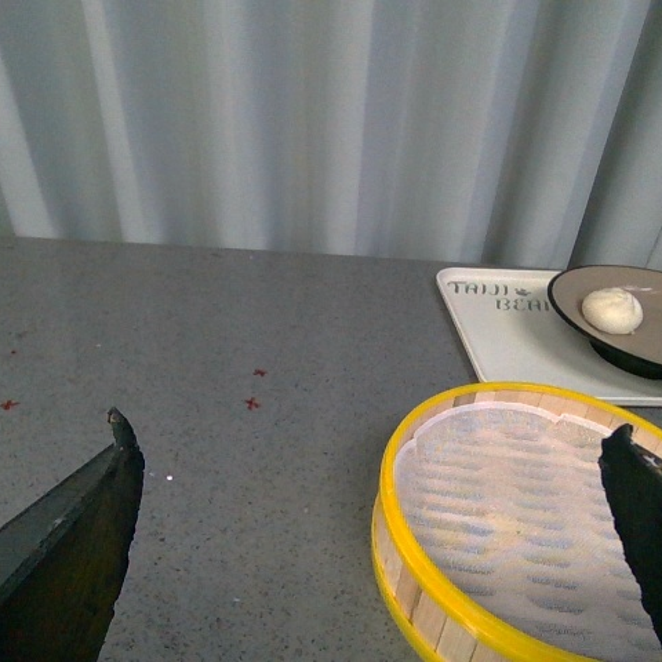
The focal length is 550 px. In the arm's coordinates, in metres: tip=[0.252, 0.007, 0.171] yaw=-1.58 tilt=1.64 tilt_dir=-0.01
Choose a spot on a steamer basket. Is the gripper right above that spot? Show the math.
Steamer basket: pixel (443, 621)
Where the gripper would land: below the image
Error right in the image: about 0.059 m
Error up in the image: about 0.100 m
Image right, in the arm's axes = (cos(yaw), sin(yaw)) = (cos(-1.58), sin(-1.58)) = (-0.009, -1.000)
Image up, in the arm's axes = (-sin(yaw), cos(yaw)) = (1.000, -0.009)
Move = error right * image right + error up * image up = 0.059 * (-0.009, -1.000) + 0.100 * (1.000, -0.009) = (0.099, -0.060) m
New position = tip + move = (0.252, 0.007) + (0.099, -0.060) = (0.351, -0.053) m
Length of the move = sqrt(0.099^2 + (-0.060)^2) = 0.116 m
Lined up (within 0.02 m)? 0.116 >= 0.02, so no
